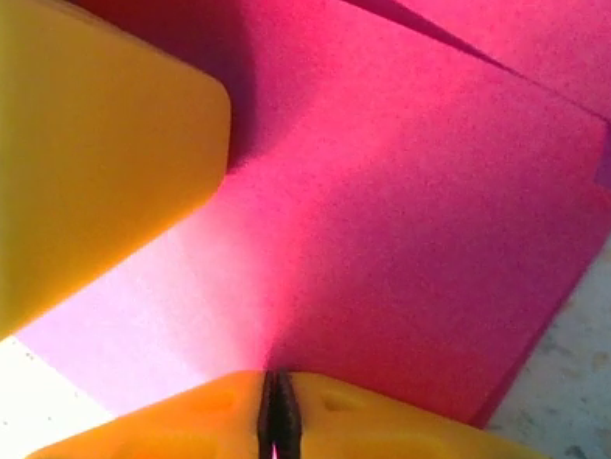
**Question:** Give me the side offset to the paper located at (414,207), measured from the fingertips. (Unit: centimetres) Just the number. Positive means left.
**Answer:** -1.6

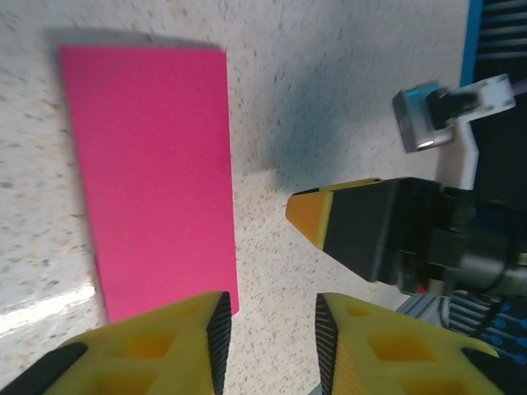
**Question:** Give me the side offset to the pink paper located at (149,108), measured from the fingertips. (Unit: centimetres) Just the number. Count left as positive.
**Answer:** +6.9

